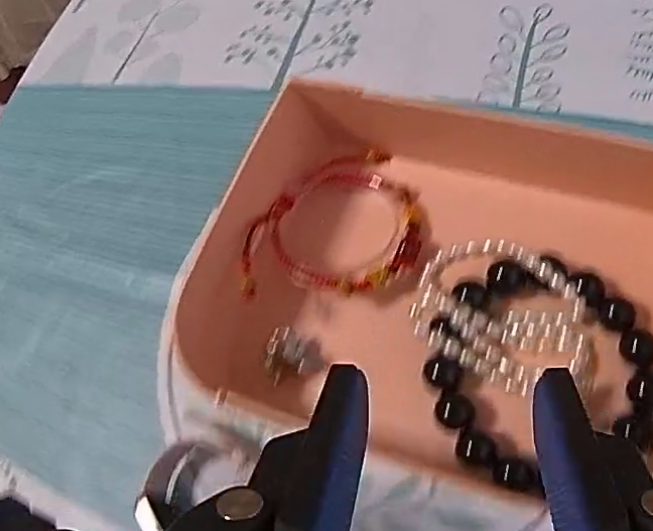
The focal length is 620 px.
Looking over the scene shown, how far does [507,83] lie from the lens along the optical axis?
1.079ft

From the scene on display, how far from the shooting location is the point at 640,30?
315mm

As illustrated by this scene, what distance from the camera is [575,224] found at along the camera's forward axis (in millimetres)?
276

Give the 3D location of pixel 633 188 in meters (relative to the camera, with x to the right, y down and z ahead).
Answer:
(0.138, -0.034, 0.255)

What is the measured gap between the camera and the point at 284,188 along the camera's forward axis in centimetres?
30.8

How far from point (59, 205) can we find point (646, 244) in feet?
1.067

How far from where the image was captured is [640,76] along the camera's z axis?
0.302 meters

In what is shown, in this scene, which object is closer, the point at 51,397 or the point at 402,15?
the point at 51,397

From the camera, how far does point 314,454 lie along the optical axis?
0.094 meters

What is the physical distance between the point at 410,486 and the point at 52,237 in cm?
24.1

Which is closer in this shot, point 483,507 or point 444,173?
point 483,507

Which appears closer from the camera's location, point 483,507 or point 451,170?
point 483,507

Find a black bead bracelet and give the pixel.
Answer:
(543, 352)

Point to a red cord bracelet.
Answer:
(319, 232)

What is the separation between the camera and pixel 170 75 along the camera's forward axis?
1.392 feet

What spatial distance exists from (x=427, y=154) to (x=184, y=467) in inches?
7.41

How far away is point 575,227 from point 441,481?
13.3 cm

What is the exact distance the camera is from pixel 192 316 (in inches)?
10.40

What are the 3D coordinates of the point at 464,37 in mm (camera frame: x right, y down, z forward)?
(80, -138, 353)
